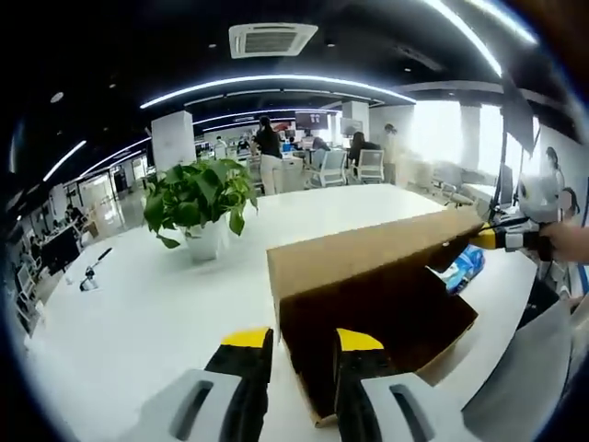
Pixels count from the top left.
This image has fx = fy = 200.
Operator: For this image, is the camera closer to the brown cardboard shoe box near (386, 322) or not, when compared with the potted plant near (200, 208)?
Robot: Yep
